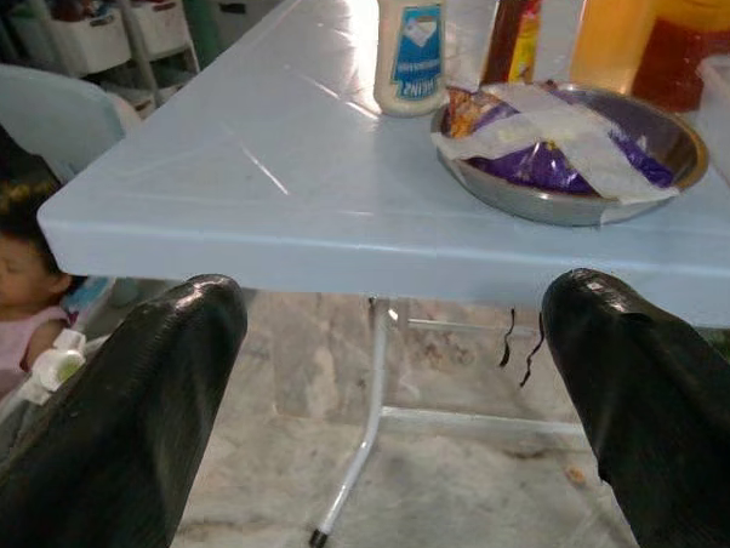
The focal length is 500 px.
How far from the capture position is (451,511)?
87.7 centimetres

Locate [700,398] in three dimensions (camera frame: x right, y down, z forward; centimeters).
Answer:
(4.1, 1.5, 6.0)

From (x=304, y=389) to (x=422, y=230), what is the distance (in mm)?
843

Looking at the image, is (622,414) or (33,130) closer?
(622,414)

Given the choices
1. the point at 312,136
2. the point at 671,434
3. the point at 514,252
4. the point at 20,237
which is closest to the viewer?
the point at 671,434

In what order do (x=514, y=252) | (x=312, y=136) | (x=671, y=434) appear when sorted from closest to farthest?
(x=671, y=434)
(x=514, y=252)
(x=312, y=136)

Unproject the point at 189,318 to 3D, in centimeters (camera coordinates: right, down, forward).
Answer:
(-2.7, 0.7, 7.7)

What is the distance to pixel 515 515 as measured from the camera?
34.24 inches

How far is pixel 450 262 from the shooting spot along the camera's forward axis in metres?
0.264

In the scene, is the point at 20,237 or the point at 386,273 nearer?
the point at 386,273

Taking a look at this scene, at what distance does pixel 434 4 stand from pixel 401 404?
82.2cm

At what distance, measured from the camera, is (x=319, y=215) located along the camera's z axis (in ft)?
0.964

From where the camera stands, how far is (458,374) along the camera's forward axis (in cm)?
107.6

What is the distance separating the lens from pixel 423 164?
338 millimetres

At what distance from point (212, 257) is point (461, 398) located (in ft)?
2.781

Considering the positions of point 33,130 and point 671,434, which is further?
point 33,130

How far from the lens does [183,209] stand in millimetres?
302

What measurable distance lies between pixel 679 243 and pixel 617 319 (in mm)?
227

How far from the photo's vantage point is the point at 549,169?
0.279 meters

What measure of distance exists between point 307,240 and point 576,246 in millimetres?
145

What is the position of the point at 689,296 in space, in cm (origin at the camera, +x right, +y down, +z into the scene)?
(16.8, 1.2, 25.4)

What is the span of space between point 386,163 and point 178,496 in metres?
0.294

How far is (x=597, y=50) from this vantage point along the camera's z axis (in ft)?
1.300
